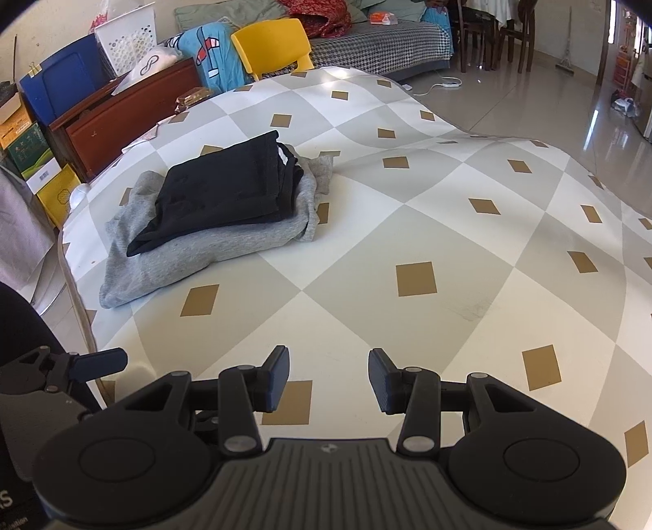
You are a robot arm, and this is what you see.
- The spot at pixel 272,121 vs the spot at pixel 279,203, which is nearer the lens?
- the spot at pixel 279,203
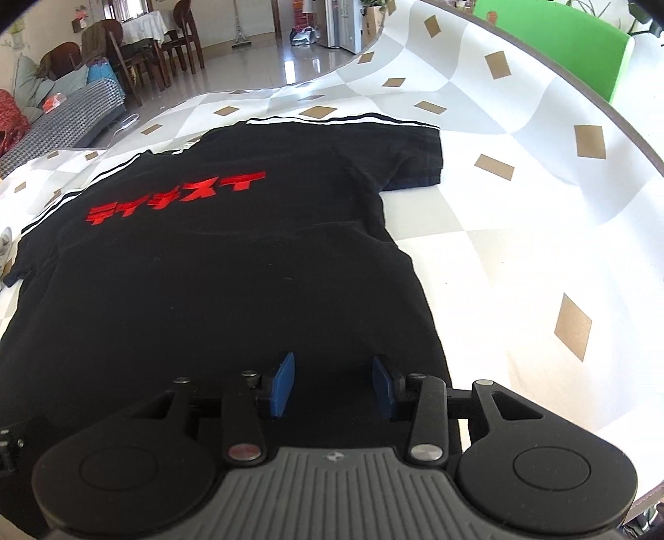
- The spot at pixel 236,184 vs the spot at pixel 329,72, which is nearer the lens?
- the spot at pixel 236,184
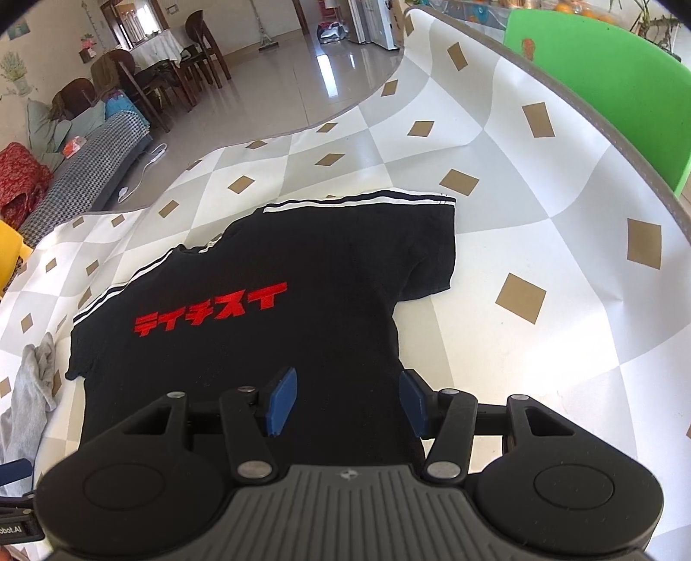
- The spot at pixel 181,52 vs the spot at pixel 300,370, which is nearer the lens?
- the spot at pixel 300,370
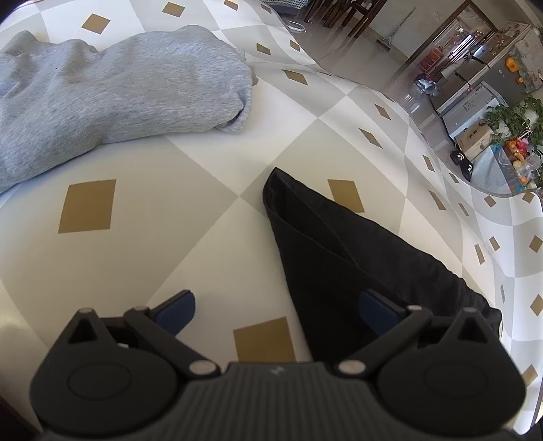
- The spot at pixel 426,124 vs the spot at pixel 178,271, which is nearer the lens?
- the spot at pixel 178,271
